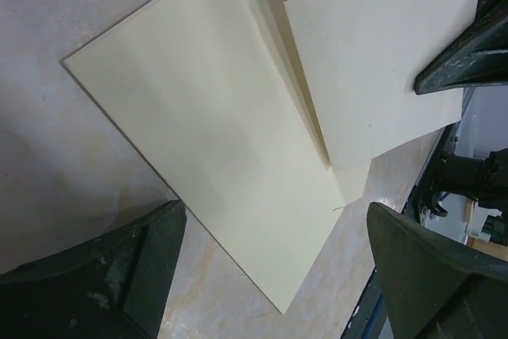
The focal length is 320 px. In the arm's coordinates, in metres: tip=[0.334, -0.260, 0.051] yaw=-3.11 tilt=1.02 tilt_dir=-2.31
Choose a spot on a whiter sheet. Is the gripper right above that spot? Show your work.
Whiter sheet: pixel (176, 72)
Going straight down, the gripper lands at: (219, 195)
Error right in the image ~ -0.025 m
Error up in the image ~ 0.062 m
Image right, in the arm's axes = (cos(yaw), sin(yaw)) = (cos(-3.11), sin(-3.11)) = (-1.000, -0.032)
Image up, in the arm's axes = (-sin(yaw), cos(yaw)) = (0.032, -1.000)
Move = error right * image right + error up * image up = -0.025 * (-1.000, -0.032) + 0.062 * (0.032, -1.000) = (0.027, -0.061) m
New position = tip + move = (0.334, -0.260) + (0.027, -0.061) = (0.361, -0.321) m
Distance to move = sqrt(0.027**2 + (-0.061)**2) = 0.067 m
Lined up (within 0.02 m)? 0.067 >= 0.02, so no
